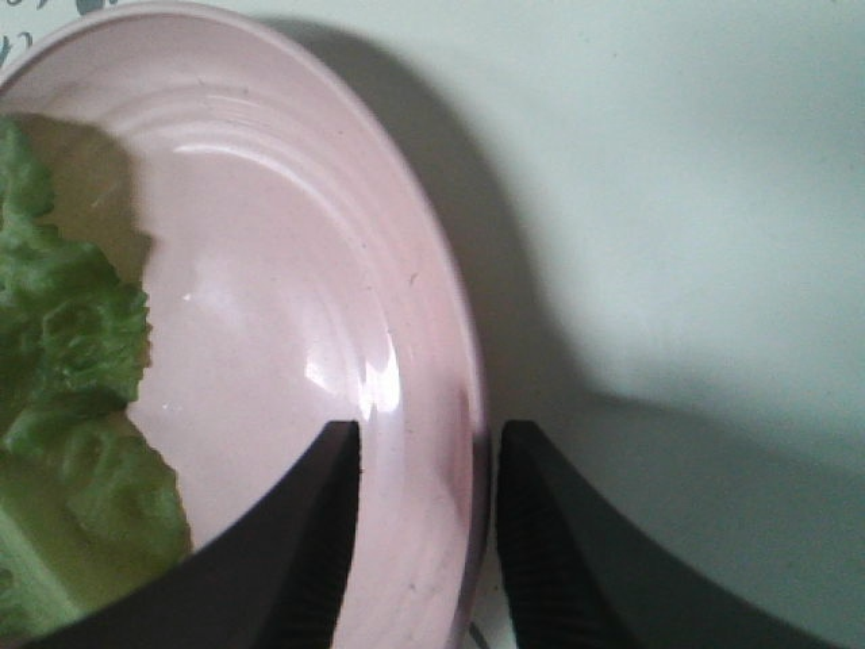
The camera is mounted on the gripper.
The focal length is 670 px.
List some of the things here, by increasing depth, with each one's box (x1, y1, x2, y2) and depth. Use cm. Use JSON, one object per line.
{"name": "pink plate", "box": [0, 3, 487, 649], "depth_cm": 17.6}
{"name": "green lettuce", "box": [0, 118, 191, 638], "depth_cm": 19.9}

